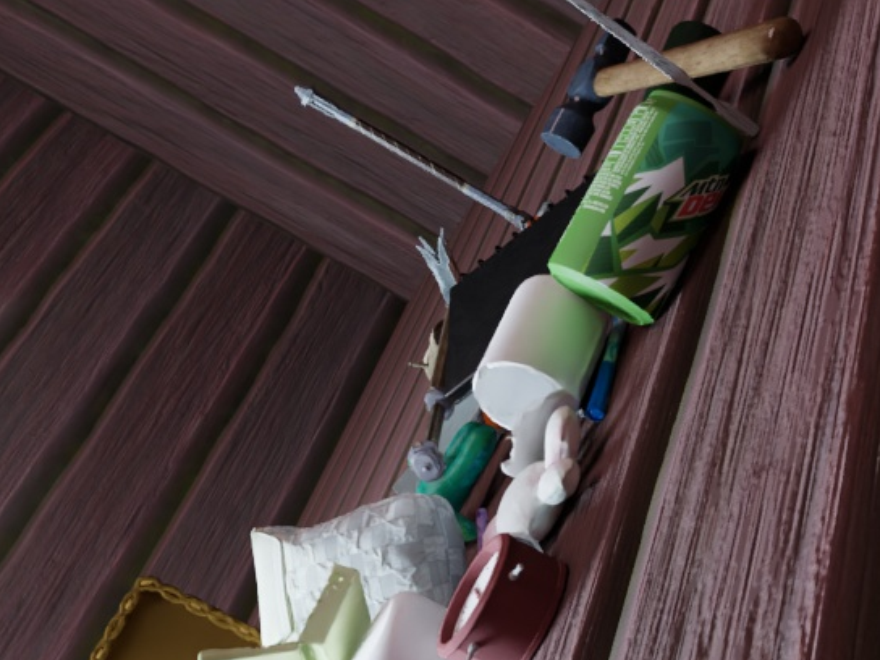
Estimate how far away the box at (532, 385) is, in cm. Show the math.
Opposite edges: (586, 298), (504, 471)
Physical size parallel to the image plane ≈ 13.4 cm
Size in the image = √((586 − 504)² + (471 − 298)²) = 191 px
Focal length ≈ 1480 px
Distance from the camera = focal length × physical size / size in the image = 1480 × 13.4 / 191 = 103.8 cm
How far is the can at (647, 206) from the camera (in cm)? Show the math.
Opposite edges: (708, 107), (595, 305)
Physical size parallel to the image plane ≈ 15.5 cm
Size in the image = √((708 − 595)² + (305 − 107)²) = 228 px
Distance from the camera = focal length × physical size / size in the image = 1480 × 15.5 / 228 = 100.6 cm
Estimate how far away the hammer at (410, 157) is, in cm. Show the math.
Opposite edges: (294, 89), (526, 226)
Physical size parallel to the image plane ≈ 26.7 cm
Size in the image = √((526 − 294)² + (226 − 89)²) = 269 px
Distance from the camera = focal length × physical size / size in the image = 1480 × 26.7 / 269 = 146.9 cm
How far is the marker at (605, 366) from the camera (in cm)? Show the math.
Opposite edges: (620, 320), (594, 423)
Physical size parallel to the image plane ≈ 7.5 cm
Size in the image = √((620 − 594)² + (423 − 320)²) = 106 px
Distance from the camera = focal length × physical size / size in the image = 1480 × 7.5 / 106 = 104.7 cm
